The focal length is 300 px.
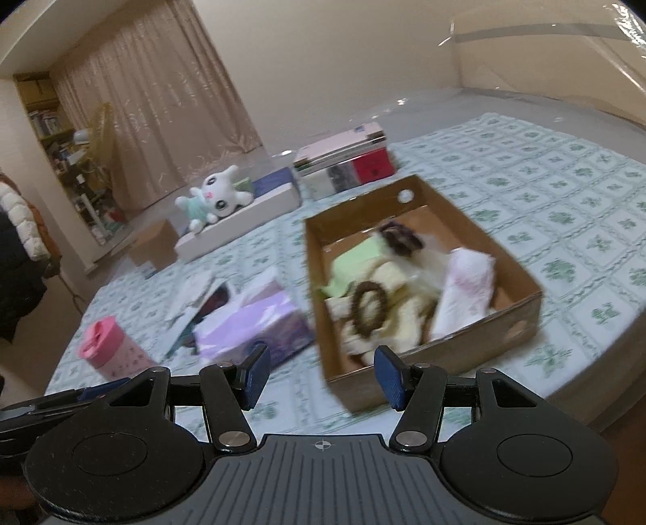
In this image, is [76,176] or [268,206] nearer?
[268,206]

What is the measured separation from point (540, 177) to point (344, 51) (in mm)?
1268

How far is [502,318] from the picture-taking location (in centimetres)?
22.2

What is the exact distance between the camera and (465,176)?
551 millimetres

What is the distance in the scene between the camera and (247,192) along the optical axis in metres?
0.790

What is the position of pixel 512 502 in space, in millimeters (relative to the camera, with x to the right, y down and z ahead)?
(33, 39, 34)

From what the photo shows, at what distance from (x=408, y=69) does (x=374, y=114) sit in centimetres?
35.1

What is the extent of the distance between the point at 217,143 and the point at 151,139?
0.550 metres

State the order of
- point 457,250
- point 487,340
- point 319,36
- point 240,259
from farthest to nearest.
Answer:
1. point 319,36
2. point 240,259
3. point 457,250
4. point 487,340

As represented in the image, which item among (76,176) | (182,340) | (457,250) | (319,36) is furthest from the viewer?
(76,176)

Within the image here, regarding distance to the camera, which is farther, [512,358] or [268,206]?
[268,206]

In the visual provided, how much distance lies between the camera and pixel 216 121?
6.420 feet

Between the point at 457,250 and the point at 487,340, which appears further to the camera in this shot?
the point at 457,250

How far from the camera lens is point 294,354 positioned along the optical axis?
367mm

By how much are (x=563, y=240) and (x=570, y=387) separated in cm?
22.5

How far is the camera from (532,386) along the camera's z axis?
0.708ft

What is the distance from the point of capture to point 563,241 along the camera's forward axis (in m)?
0.324

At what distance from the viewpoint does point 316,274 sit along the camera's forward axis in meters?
0.413

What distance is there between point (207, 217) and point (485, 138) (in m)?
0.782

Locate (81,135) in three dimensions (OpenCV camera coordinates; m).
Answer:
(-1.574, -0.947, 1.350)

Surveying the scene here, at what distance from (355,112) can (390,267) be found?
1.389 m

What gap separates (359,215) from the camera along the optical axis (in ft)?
1.686

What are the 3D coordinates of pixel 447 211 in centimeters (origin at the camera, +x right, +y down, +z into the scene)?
(18.3, -9.8, 40.7)
